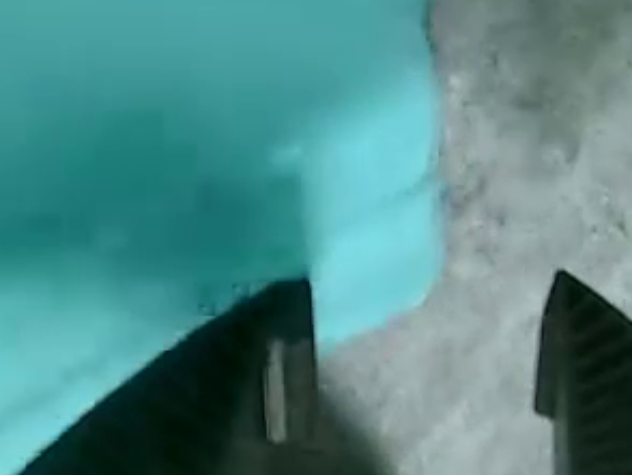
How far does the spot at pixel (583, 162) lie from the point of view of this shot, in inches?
5.7 inches
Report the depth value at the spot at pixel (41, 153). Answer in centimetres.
9.7 centimetres
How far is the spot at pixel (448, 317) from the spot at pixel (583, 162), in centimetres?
3.4 centimetres
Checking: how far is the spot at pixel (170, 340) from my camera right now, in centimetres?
11.9 centimetres
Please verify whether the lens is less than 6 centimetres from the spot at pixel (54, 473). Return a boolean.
false
